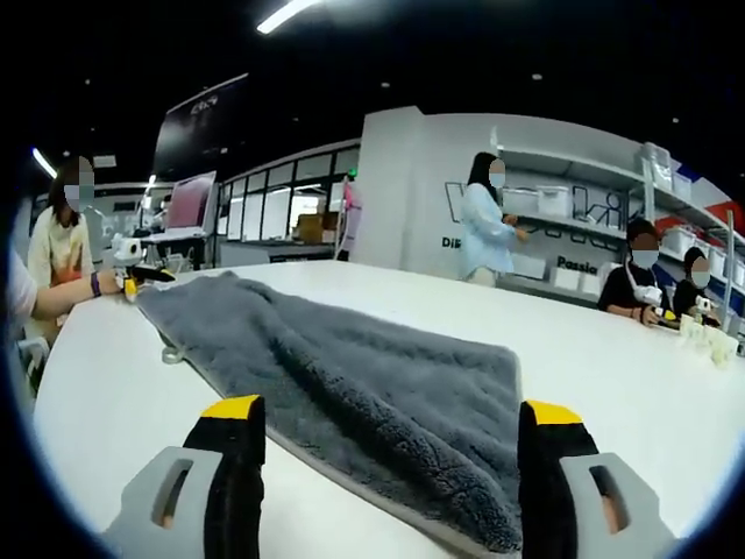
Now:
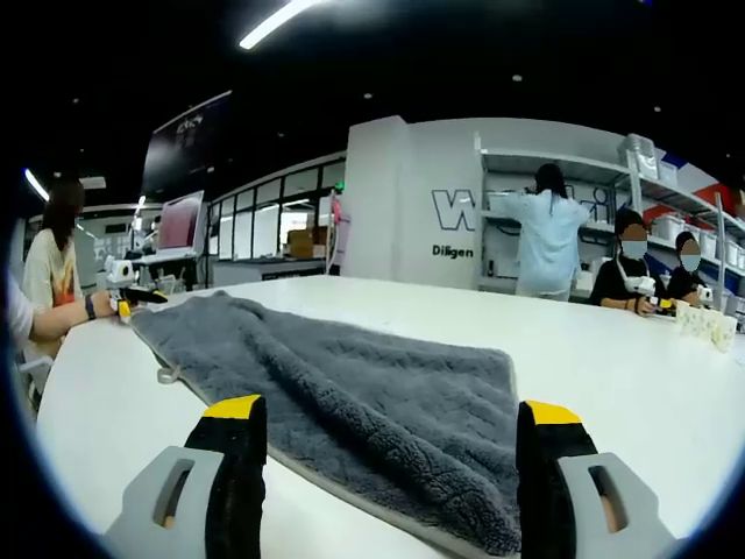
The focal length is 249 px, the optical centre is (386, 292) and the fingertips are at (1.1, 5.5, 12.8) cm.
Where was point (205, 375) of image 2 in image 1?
[211, 356]
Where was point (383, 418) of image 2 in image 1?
[392, 410]
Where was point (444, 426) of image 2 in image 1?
[449, 421]
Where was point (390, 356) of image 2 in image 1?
[398, 347]
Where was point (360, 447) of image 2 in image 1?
[366, 437]
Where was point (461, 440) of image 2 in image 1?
[466, 436]
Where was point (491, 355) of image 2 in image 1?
[498, 352]
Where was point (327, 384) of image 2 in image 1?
[337, 372]
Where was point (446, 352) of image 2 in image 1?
[454, 346]
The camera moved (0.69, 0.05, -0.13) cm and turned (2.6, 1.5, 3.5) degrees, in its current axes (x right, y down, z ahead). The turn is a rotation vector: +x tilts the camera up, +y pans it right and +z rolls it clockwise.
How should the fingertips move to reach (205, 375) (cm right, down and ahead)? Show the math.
Match in image 1: (211, 356)
Lens distortion: too large to triangulate
Depth by eye ≈ 19.2 cm
Right of the camera ≈ -18.3 cm
Down from the camera ≈ 8.4 cm
From the fingertips = (right, down, depth) - fingertips = (-18.3, 8.4, 19.2) - (1.1, 5.5, 12.8) = (-19.4, 2.9, 6.4) cm
Between the fingers? no
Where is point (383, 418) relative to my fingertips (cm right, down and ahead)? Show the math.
Match in image 1: (392, 410)
Lens distortion: too large to triangulate
Depth by eye ≈ 14.4 cm
Right of the camera ≈ -0.2 cm
Down from the camera ≈ 8.0 cm
From the fingertips = (right, down, depth) - fingertips = (-0.2, 8.0, 14.4) - (1.1, 5.5, 12.8) = (-1.3, 2.5, 1.6) cm
Between the fingers? no
